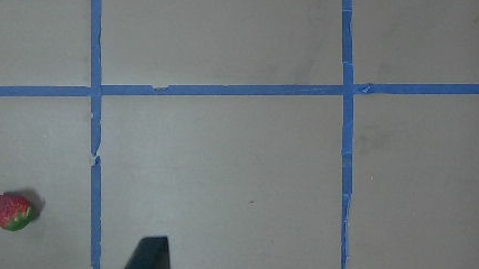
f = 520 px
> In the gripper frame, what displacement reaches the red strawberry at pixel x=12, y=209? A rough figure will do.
11 in left, 5 in down, 12 in forward
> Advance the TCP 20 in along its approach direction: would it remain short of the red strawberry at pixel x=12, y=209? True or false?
false
